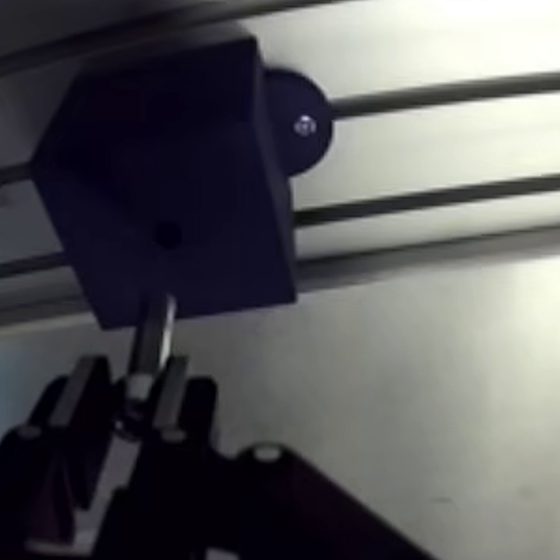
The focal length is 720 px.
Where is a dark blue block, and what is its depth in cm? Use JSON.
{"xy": [160, 180], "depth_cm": 22.3}
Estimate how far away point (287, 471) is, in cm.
12.3
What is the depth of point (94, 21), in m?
0.253
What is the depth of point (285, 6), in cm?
25.2
